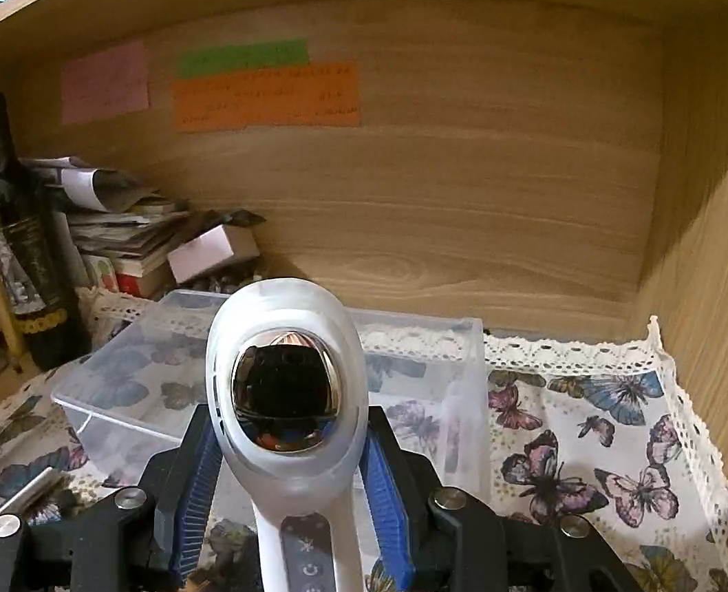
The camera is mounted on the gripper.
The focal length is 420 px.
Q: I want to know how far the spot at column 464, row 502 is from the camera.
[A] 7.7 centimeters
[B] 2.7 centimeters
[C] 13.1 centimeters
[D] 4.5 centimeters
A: [A]
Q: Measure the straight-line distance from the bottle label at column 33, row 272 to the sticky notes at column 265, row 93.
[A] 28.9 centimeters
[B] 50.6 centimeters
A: [A]
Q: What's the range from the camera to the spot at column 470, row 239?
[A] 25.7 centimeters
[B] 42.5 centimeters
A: [B]
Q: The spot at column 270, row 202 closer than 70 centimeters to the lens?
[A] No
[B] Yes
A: [B]
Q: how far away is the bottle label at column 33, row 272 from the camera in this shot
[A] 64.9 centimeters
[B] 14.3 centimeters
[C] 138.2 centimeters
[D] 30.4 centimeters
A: [D]
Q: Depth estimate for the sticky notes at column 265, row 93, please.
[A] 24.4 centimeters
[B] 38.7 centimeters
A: [B]
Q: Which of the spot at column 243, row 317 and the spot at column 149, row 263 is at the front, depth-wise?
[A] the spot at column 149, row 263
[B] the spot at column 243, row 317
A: [B]
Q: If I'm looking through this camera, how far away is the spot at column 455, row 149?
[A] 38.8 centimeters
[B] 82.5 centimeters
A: [A]
